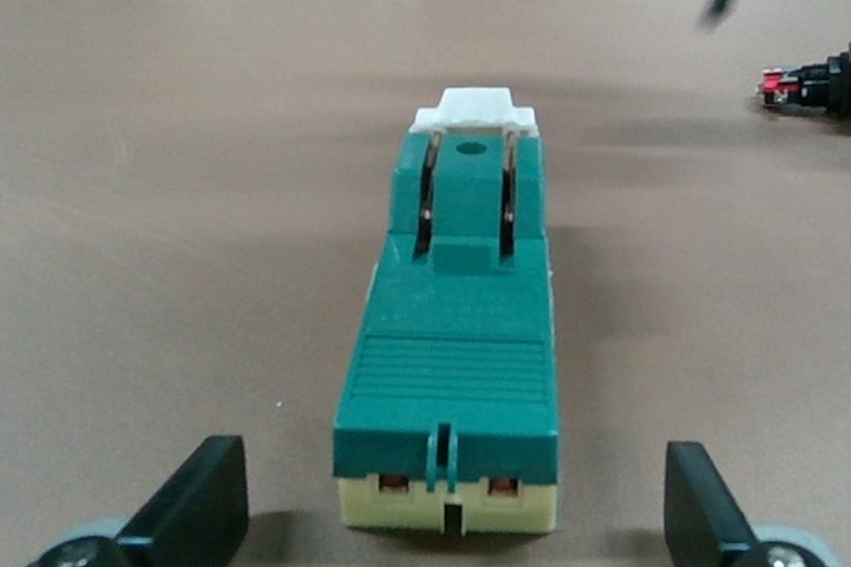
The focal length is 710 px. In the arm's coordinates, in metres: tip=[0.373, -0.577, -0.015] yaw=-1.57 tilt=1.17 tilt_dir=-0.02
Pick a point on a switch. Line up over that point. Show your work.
Switch: pixel (451, 333)
Going straight down, the gripper lands at: (457, 480)
Gap right in the picture ≈ -0.002 m
Gap up in the picture ≈ 0.009 m
Picture right, in the arm's axes = (cos(yaw), sin(yaw)) = (cos(-1.57), sin(-1.57)) = (0.001, -1.000)
Picture up, in the arm's axes = (-sin(yaw), cos(yaw)) = (1.000, 0.001)
Move = gap right × picture right + gap up × picture up = -0.002 × (0.001, -1.000) + 0.009 × (1.000, 0.001) = (0.009, 0.002) m
Goal = tip + move = (0.373, -0.577) + (0.009, 0.002) = (0.382, -0.575) m
Distance to move = √(0.009² + 0.002²) = 0.009 m
Lined up already (within 0.02 m)? 0.009 < 0.02, so yes
